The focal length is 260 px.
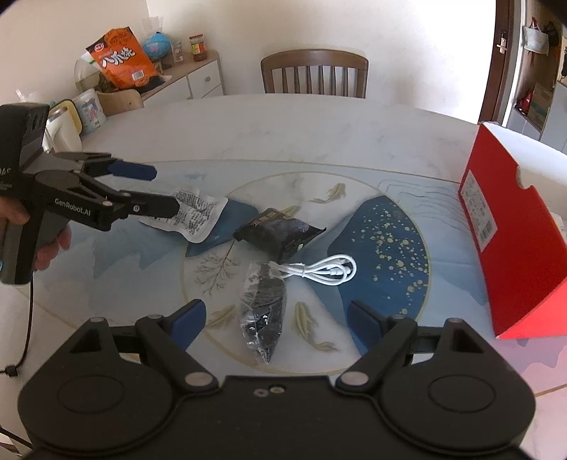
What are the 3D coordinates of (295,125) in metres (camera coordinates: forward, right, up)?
(0.427, 0.029, 0.202)

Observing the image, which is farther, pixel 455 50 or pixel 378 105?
pixel 455 50

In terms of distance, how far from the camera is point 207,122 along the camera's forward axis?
0.477 metres

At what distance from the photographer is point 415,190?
0.298 m

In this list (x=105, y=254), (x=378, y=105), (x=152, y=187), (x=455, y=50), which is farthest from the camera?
(x=455, y=50)

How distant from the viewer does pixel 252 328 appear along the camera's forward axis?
169mm

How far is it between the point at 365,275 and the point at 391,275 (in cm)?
2.5

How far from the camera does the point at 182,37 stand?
36.83 inches

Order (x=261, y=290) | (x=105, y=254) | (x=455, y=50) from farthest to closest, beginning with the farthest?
(x=455, y=50)
(x=105, y=254)
(x=261, y=290)

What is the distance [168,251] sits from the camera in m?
0.265

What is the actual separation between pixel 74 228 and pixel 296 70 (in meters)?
1.038

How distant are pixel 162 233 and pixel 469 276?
1.098 ft

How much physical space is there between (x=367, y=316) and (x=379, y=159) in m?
0.303

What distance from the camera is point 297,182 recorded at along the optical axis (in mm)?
323

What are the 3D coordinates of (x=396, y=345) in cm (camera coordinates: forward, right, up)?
(6.9, 3.5, -3.1)

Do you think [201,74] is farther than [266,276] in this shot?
Yes

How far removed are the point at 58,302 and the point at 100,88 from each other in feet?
2.707

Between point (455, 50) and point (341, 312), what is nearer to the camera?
point (341, 312)

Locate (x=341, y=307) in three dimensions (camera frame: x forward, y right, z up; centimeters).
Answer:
(20.8, 5.2, -5.4)

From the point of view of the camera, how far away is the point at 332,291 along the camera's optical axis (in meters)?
0.219

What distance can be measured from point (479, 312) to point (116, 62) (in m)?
0.995

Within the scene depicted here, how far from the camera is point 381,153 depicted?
356 millimetres

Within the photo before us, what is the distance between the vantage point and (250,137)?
41.2 centimetres
